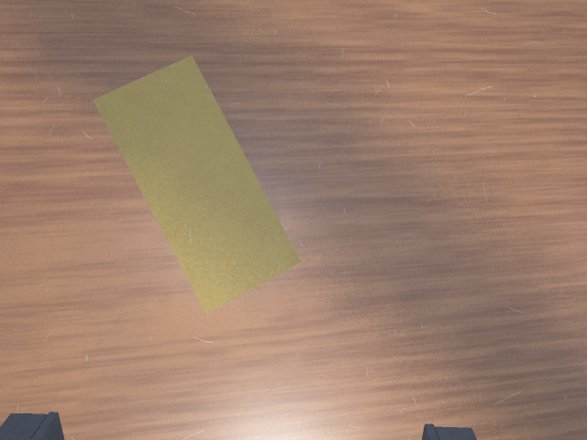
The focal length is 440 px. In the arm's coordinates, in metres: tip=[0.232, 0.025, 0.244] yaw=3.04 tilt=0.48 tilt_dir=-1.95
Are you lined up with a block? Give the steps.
Block: pixel (197, 182)
Spot straight below the gripper: (237, 312)
Gap right in the image: about -0.020 m
Gap up in the image: about 0.063 m
Image right, in the arm's axes = (cos(yaw), sin(yaw)) = (cos(3.04), sin(3.04)) = (-0.995, 0.101)
Image up, in the arm's axes = (-sin(yaw), cos(yaw)) = (-0.101, -0.995)
Move = gap right * image right + gap up * image up = -0.020 * (-0.995, 0.101) + 0.063 * (-0.101, -0.995) = (0.014, -0.065) m
New position = tip + move = (0.232, 0.025) + (0.014, -0.065) = (0.246, -0.040) m
Length of the move = sqrt(0.014^2 + (-0.065)^2) = 0.066 m
Lined up (within 0.02 m)? 0.066 >= 0.02, so no
